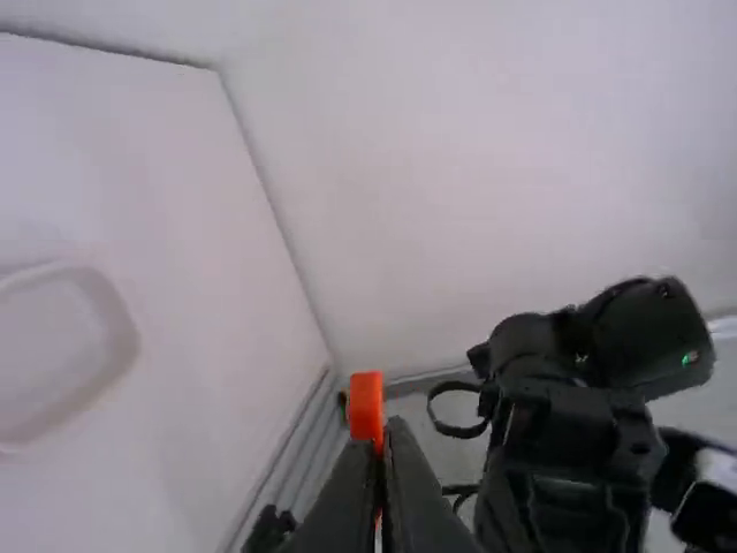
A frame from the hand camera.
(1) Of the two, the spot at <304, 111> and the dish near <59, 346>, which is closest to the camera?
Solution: Should be the dish near <59, 346>.
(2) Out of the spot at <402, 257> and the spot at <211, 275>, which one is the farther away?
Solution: The spot at <402, 257>.
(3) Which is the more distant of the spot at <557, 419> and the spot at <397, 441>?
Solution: The spot at <557, 419> is further.
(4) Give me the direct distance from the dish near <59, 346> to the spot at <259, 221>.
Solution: It's about 0.511 meters.
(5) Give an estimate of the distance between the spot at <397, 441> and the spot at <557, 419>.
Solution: That's roughly 0.146 meters.
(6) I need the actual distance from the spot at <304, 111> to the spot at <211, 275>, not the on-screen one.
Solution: Just about 0.399 meters.
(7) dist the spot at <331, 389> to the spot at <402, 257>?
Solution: roughly 0.332 meters
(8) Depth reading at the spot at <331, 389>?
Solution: Maybe 0.995 meters.
